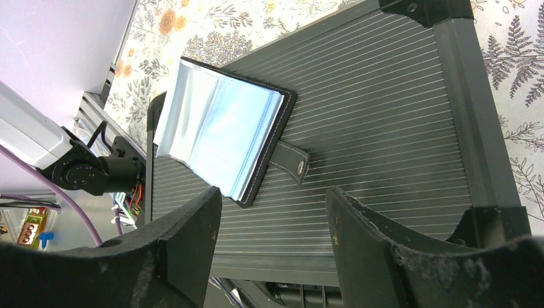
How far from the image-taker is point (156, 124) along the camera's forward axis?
0.320 metres

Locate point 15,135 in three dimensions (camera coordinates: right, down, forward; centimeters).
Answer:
(-32.7, -2.8, 34.6)

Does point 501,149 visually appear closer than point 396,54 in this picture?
Yes

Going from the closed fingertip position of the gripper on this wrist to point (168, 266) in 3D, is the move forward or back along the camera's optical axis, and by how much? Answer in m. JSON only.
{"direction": "back", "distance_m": 0.074}

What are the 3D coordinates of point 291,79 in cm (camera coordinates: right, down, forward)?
(1.4, -6.3, 22.6)

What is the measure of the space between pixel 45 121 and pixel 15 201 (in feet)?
1.424

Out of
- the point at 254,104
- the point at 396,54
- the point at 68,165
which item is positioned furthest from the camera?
the point at 68,165

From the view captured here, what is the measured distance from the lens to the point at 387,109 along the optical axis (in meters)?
0.183

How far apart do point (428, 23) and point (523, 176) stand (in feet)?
0.497

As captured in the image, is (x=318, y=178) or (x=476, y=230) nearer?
(x=476, y=230)

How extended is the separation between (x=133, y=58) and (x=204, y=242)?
0.561m

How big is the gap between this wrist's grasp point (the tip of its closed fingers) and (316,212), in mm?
65

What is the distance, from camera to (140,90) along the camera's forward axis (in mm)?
529

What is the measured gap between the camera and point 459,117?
158mm

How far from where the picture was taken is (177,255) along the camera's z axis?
0.083 m

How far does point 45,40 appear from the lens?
563 mm

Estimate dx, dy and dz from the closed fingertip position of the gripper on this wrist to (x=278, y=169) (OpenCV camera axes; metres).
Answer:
(0.004, -0.008, 0.073)

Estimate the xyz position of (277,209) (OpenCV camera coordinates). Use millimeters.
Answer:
(2, 41, 220)

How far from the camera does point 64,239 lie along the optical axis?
666 mm

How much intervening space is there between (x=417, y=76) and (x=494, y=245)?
105 mm

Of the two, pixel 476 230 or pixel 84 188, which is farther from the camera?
pixel 84 188

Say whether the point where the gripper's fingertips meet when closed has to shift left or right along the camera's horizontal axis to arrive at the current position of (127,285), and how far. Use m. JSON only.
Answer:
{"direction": "left", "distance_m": 0.029}

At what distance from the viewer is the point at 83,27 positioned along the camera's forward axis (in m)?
0.595

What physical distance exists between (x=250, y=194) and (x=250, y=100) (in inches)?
3.11

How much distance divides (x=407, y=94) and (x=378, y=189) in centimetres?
6.4

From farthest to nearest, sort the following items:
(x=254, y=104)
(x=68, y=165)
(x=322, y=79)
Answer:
(x=68, y=165) → (x=254, y=104) → (x=322, y=79)

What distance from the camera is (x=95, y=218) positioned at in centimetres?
58.9
